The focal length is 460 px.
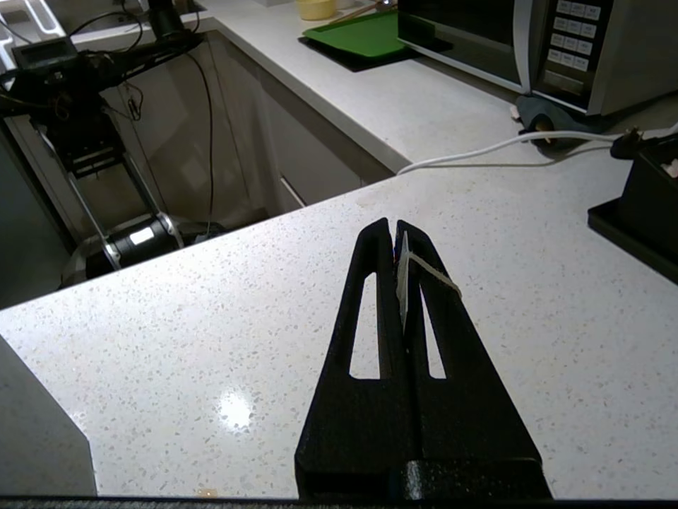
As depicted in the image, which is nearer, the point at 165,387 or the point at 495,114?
the point at 165,387

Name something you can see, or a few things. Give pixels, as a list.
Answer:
- white cable (500, 145)

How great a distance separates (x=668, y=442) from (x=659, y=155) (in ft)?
0.806

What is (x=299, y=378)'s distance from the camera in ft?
1.194

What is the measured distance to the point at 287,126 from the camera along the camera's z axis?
3.758 feet

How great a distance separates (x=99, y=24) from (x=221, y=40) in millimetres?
340

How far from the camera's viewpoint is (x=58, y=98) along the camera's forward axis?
1114mm

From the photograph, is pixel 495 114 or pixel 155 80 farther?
pixel 155 80

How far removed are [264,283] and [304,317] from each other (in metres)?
0.065

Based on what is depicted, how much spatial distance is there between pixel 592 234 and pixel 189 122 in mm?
1489

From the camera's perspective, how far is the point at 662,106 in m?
0.651

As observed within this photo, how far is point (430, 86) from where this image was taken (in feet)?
2.671

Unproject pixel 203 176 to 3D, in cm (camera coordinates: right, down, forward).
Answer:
(-51.9, -29.8, 178.4)

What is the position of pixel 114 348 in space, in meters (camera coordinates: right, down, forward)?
(-0.197, 0.083, 0.409)

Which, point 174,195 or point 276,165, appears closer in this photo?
point 276,165

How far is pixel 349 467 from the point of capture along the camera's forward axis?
0.227 feet

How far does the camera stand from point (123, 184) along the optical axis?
1538 mm

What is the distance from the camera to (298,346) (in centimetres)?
38.8
